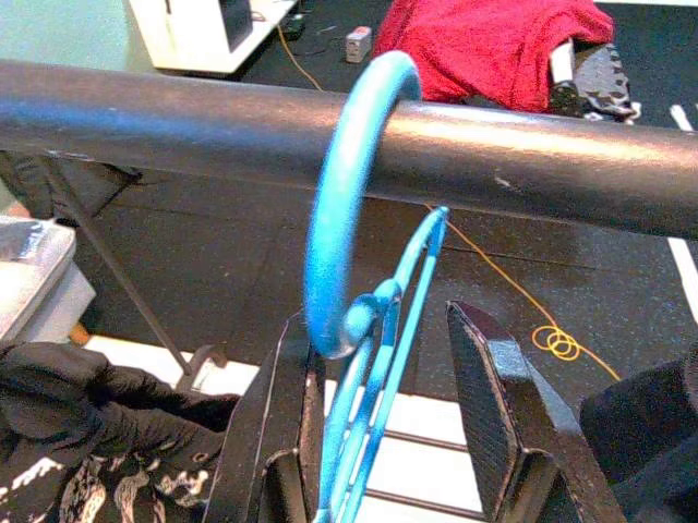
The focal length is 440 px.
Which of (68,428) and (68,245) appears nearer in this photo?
(68,428)

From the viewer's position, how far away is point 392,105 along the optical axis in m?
0.09

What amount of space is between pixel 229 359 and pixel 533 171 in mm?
1065

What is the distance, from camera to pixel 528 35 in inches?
41.90

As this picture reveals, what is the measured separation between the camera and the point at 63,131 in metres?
0.10

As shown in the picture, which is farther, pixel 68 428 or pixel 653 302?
pixel 653 302

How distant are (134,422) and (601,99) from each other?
3.816 feet

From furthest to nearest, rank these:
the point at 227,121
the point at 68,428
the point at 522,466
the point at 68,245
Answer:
the point at 68,245
the point at 68,428
the point at 227,121
the point at 522,466

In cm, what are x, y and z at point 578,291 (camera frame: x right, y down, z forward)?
(60.5, 9.3, 113.6)

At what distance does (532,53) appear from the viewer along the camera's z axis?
3.426ft

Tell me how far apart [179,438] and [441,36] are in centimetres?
109.9

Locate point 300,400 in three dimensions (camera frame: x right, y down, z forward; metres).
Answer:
(-0.008, 0.024, 0.074)

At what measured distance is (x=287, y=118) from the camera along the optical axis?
0.09 meters

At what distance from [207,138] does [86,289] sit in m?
1.11

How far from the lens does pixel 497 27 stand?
1.11 metres

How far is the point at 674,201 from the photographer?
0.08 meters

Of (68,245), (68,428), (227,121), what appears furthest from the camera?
(68,245)

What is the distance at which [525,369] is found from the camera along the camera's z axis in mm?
80

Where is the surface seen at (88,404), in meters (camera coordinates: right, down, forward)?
(-0.167, 0.098, 0.288)

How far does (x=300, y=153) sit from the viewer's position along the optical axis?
9.2cm

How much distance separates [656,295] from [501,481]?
1296 millimetres

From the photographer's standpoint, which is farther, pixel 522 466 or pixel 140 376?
pixel 140 376

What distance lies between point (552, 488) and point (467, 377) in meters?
0.03
